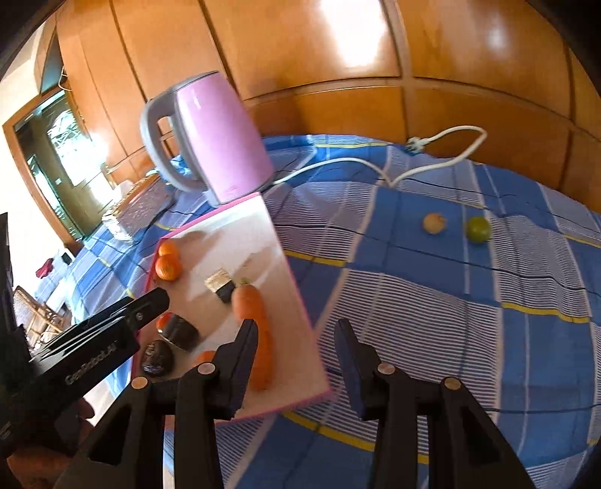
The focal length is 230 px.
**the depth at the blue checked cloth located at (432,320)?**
Depth: 6.9 in.

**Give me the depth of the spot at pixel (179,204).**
Roughly 19.6 in from the viewpoint.

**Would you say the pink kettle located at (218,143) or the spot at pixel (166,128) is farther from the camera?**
The farther one is the spot at pixel (166,128).

